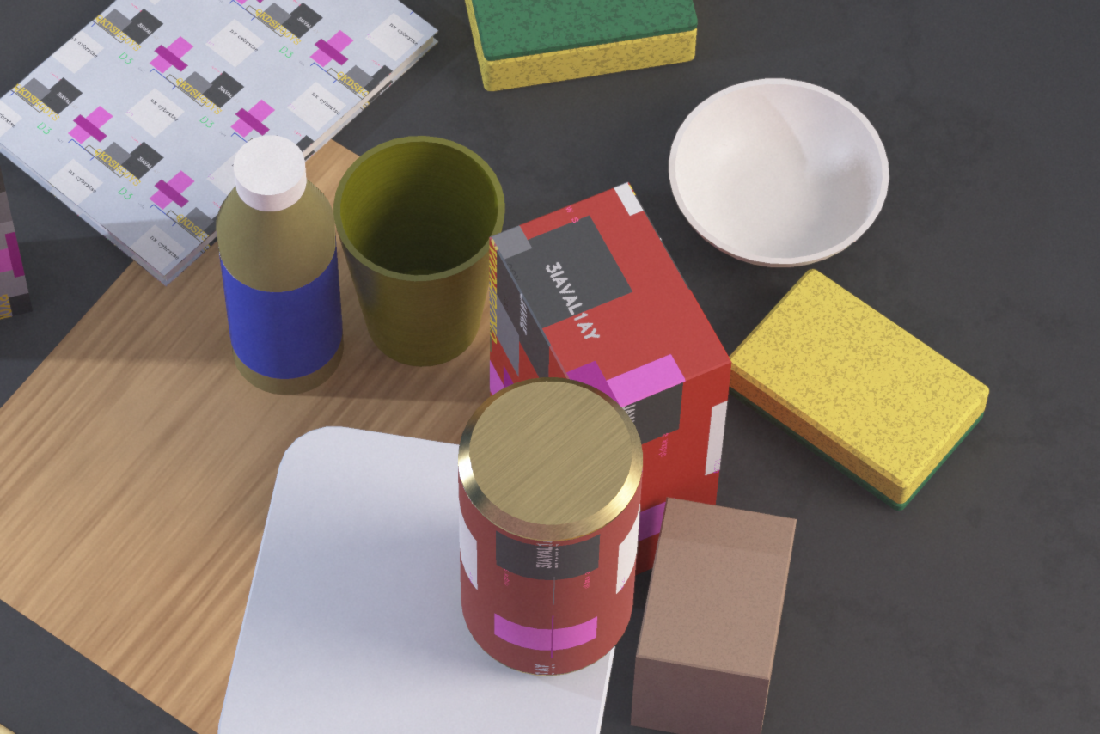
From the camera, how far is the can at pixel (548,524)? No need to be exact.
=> roughly 1.3m
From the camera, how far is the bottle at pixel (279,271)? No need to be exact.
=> roughly 1.5m
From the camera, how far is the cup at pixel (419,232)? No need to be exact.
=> roughly 1.6m
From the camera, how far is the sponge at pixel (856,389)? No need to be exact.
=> roughly 1.6m
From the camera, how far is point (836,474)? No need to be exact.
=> roughly 1.6m
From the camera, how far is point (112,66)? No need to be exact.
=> roughly 1.7m
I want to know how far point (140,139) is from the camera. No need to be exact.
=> roughly 1.7m
